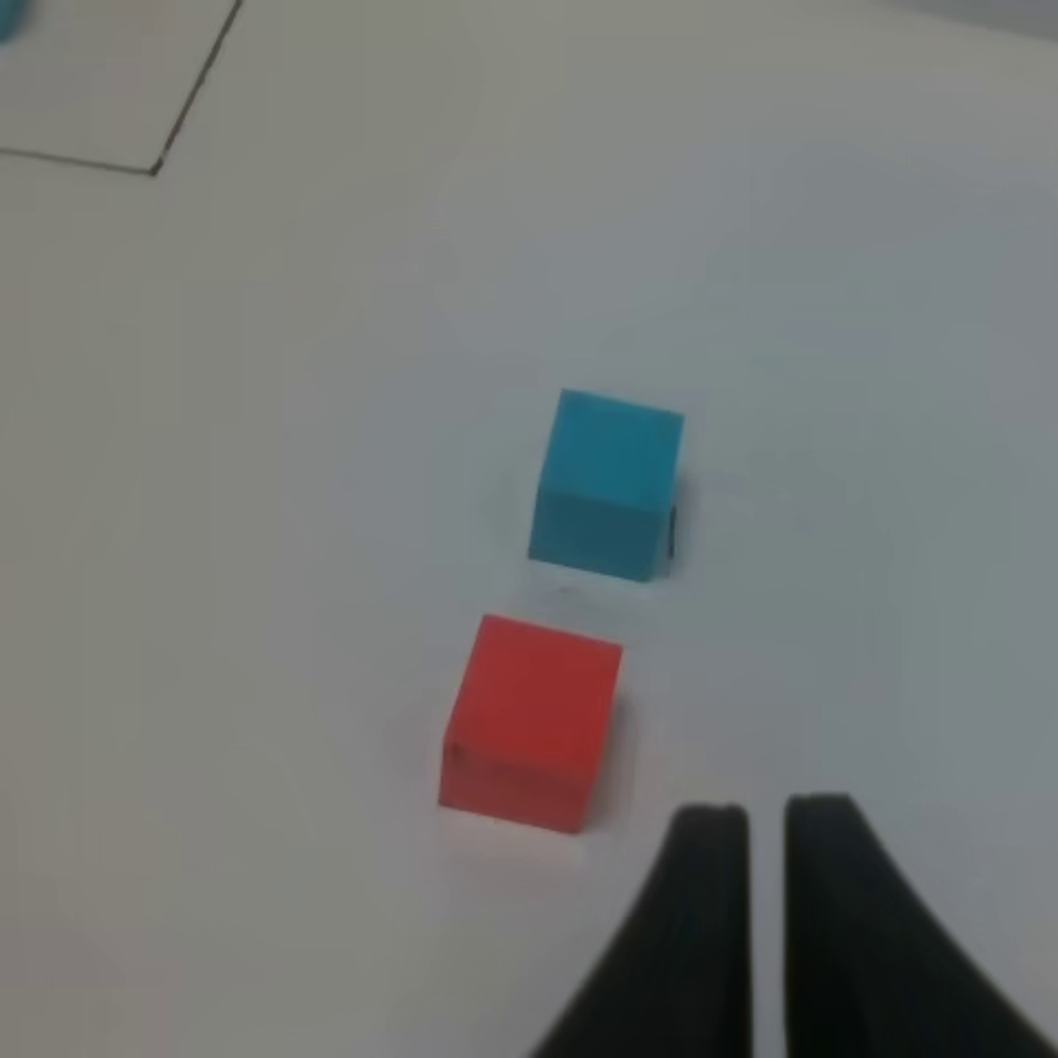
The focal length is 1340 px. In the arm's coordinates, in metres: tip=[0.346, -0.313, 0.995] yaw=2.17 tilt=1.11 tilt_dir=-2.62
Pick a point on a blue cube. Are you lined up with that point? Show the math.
Blue cube: pixel (607, 483)
Where the gripper would land if lowered straight down: below the picture
Error right in the picture ≈ 0.004 m
Error up in the picture ≈ 0.225 m
Picture right, in the arm's axes = (cos(yaw), sin(yaw)) = (cos(2.17), sin(2.17)) = (-0.564, 0.826)
Picture up, in the arm's axes = (-sin(yaw), cos(yaw)) = (-0.826, -0.564)
Move = error right × picture right + error up × picture up = 0.004 × (-0.564, 0.826) + 0.225 × (-0.826, -0.564) = (-0.188, -0.124) m
Goal = tip + move = (0.346, -0.313) + (-0.188, -0.124) = (0.158, -0.437) m
Length of the move = √((-0.188)² + (-0.124)²) = 0.225 m
Lined up (within 0.02 m)? 0.225 ≥ 0.02, so no
